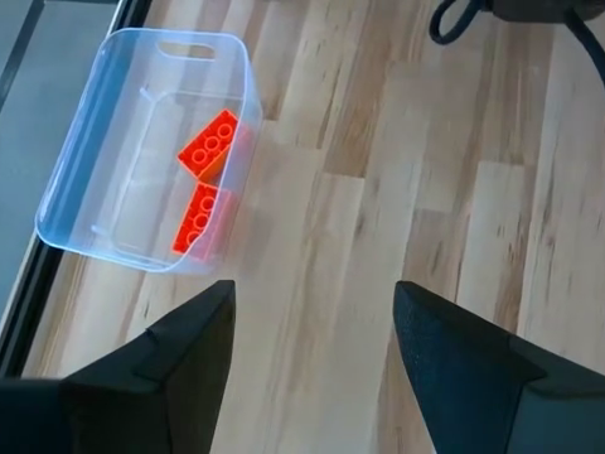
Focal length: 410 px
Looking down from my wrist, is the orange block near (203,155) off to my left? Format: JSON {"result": true}
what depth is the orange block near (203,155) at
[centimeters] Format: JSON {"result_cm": 36.7}
